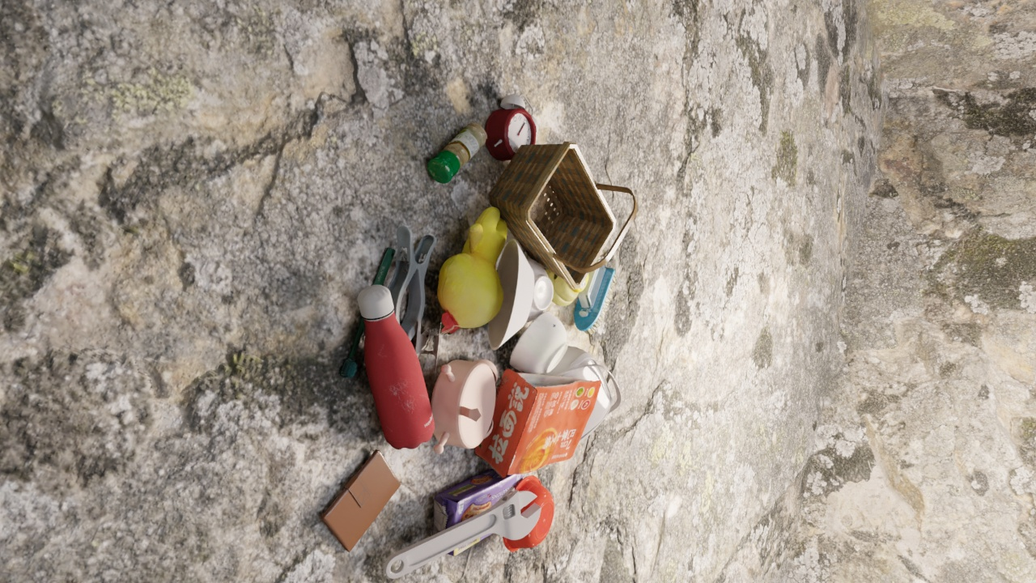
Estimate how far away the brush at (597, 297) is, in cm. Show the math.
Edges: (613, 266), (577, 328)
Physical span parallel to the image plane ≈ 13.7 cm
Apparent span = √((613 - 577)² + (328 - 266)²) = 72 px
Focal length ≈ 740 px
Depth = focal length · physical span / apparent span = 740 · 13.7 / 72 = 140.8 cm
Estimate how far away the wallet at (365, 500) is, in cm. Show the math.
Edges: (388, 465), (333, 535)
Physical span parallel to the image plane ≈ 12.3 cm
Apparent span = √((388 - 333)² + (535 - 465)²) = 89 px
Depth = focal length · physical span / apparent span = 740 · 12.3 / 89 = 102.3 cm
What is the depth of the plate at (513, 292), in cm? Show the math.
Edges: (512, 238), (495, 350)
Physical span parallel to the image plane ≈ 17.5 cm
Apparent span = √((512 - 495)² + (350 - 238)²) = 113 px
Depth = focal length · physical span / apparent span = 740 · 17.5 / 113 = 114.6 cm
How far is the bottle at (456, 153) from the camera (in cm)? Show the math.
Edges: (482, 126), (431, 178)
Physical span parallel to the image plane ≈ 10.9 cm
Apparent span = √((482 - 431)² + (178 - 126)²) = 73 px
Depth = focal length · physical span / apparent span = 740 · 10.9 / 73 = 110.5 cm
